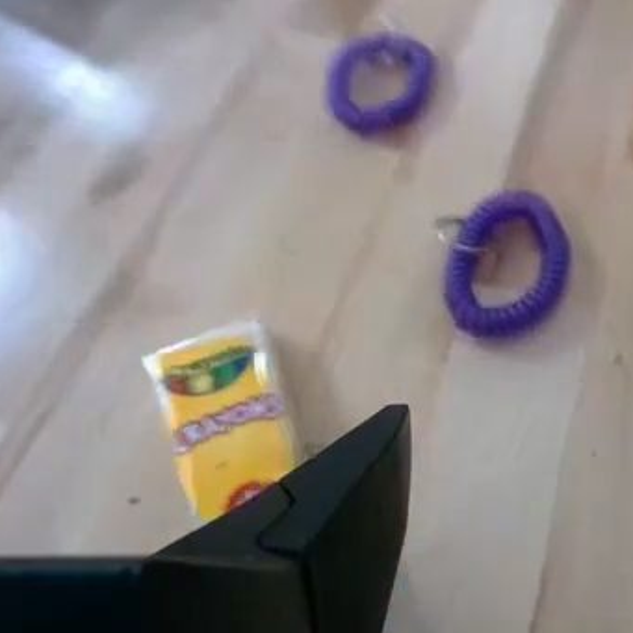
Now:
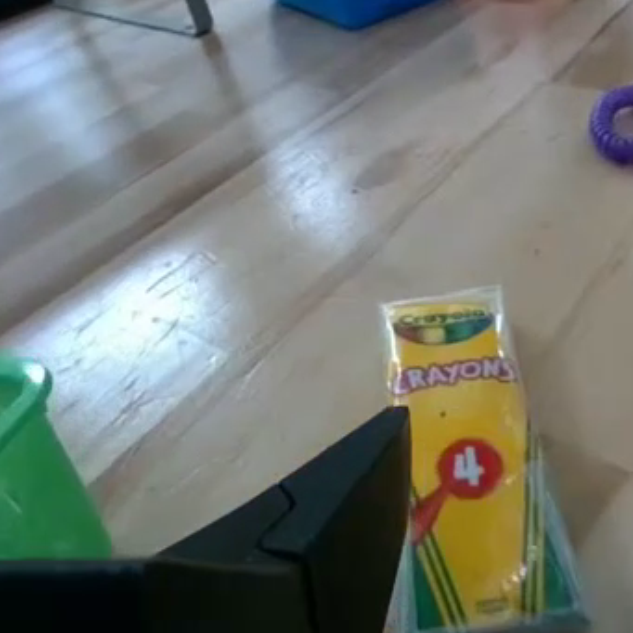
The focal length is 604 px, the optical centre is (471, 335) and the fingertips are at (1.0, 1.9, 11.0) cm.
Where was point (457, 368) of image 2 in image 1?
[228, 415]
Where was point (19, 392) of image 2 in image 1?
out of view
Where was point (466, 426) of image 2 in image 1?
[243, 471]
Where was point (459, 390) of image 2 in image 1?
[233, 437]
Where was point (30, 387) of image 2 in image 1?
out of view
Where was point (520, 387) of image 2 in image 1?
[288, 416]
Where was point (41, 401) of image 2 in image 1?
out of view
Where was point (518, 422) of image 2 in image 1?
[287, 457]
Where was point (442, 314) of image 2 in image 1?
[206, 358]
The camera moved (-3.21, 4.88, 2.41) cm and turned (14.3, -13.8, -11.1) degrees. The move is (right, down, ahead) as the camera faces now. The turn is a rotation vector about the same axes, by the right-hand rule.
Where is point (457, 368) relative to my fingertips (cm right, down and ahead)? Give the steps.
Same point in image 1: (228, 415)
Lens distortion: small
With the camera's turn undone = (228, 415) rotated by (-14.3, 13.8, 11.1) degrees = (351, 530)
Disparity in y = 530 - 368 = 162 px
Pixels from centre = 530 - 335 = 195 px
Depth = (focal length * move down - pixels from centre * move ahead) / disparity = (604 * 4.88 - 195 * 2.41) / 162 = (2947.52 - 469.95) / 162 = 2477.57 / 162 = 15.3 cm
Right of the camera = (x - centre x) * depth / focal length = (457 - 471) * 15.3 / 604 = -0.4 cm
Down from the camera = (y - centre y) * depth / focal length = (368 - 335) * 15.3 / 604 = 0.8 cm
From the fingertips = (right, down, depth) - fingertips = (-0.4, 0.8, 15.3) - (1.0, 1.9, 11.0) = (-1.4, -1.1, 4.3) cm
Is that point where the fingertips would close? no
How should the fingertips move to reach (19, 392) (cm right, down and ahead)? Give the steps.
Same point in image 1: out of view, so can't triangulate
Estimated depth ≈ 11.3 cm
Right of the camera = (x - centre x) * depth / focal length = (19 - 471) * 11.3 / 604 = -8.5 cm
Down from the camera = (y - centre y) * depth / focal length = (392 - 335) * 11.3 / 604 = 1.1 cm
From the fingertips = (right, down, depth) - fingertips = (-8.5, 1.1, 11.3) - (1.0, 1.9, 11.0) = (-9.5, -0.8, 0.3) cm
Is that point where the fingertips would close? no
